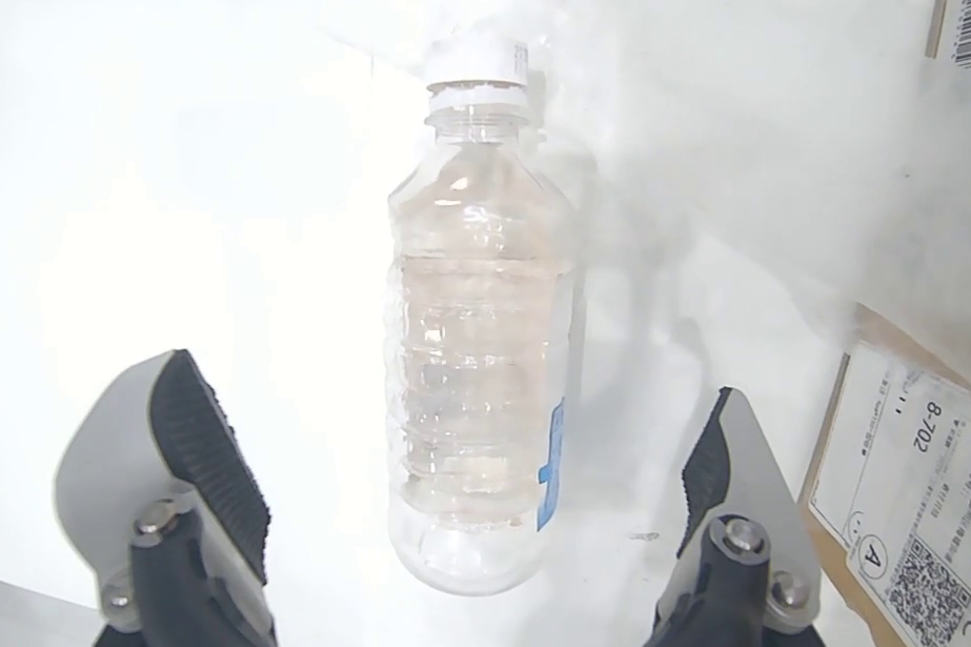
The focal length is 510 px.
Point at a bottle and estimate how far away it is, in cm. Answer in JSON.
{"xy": [482, 273], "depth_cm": 14.2}
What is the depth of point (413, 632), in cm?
28.0
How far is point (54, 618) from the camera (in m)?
1.265
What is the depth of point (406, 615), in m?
0.276
